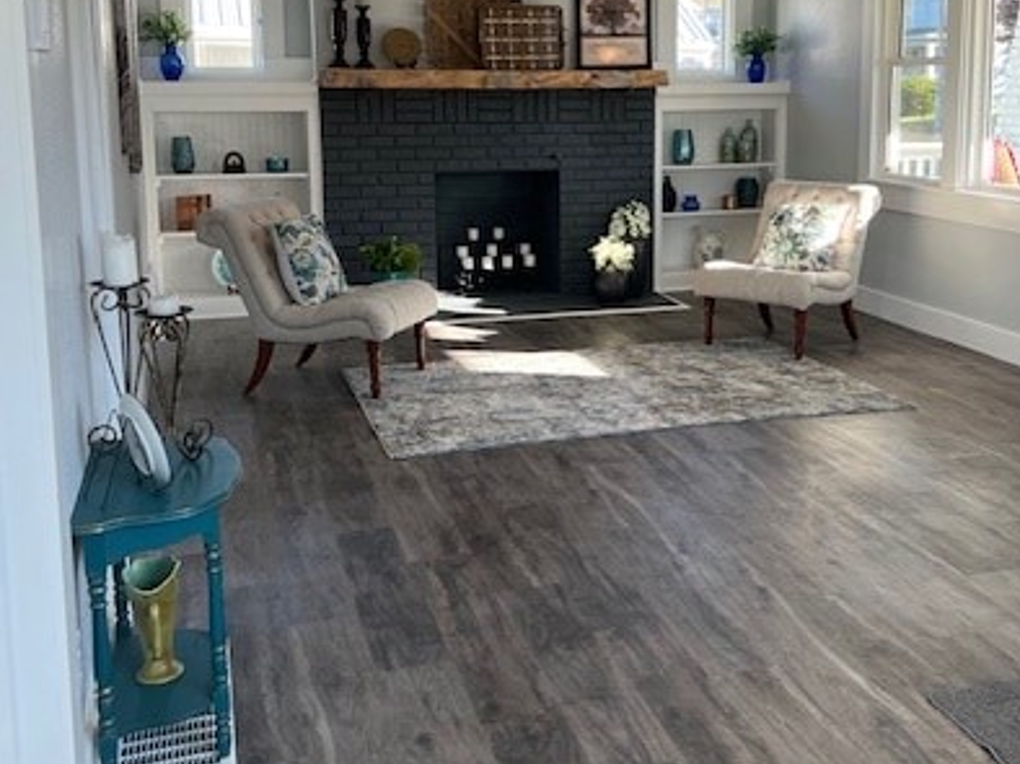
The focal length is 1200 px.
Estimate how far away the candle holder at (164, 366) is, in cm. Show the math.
Edges: (172, 298), (164, 430)
Actual span ~ 33.5 cm
Apparent span = sqrt((172 - 164)**2 + (430 - 298)**2) = 132 px
Depth = focal length * actual span / apparent span = 1200 * 33.5 / 132 = 304.5 cm
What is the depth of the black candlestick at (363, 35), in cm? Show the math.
Edges: (362, 2), (365, 68)
Actual span ~ 37.9 cm
Apparent span = sqrt((365 - 362)**2 + (68 - 2)**2) = 66 px
Depth = focal length * actual span / apparent span = 1200 * 37.9 / 66 = 689.1 cm
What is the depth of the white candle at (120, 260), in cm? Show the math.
Edges: (118, 233), (120, 289)
Actual span ~ 12.4 cm
Apparent span = sqrt((120 - 118)**2 + (289 - 233)**2) = 56 px
Depth = focal length * actual span / apparent span = 1200 * 12.4 / 56 = 265.7 cm
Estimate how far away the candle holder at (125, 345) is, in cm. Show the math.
Edges: (122, 286), (118, 395)
Actual span ~ 31.0 cm
Apparent span = sqrt((122 - 118)**2 + (395 - 286)**2) = 109 px
Depth = focal length * actual span / apparent span = 1200 * 31.0 / 109 = 341.3 cm
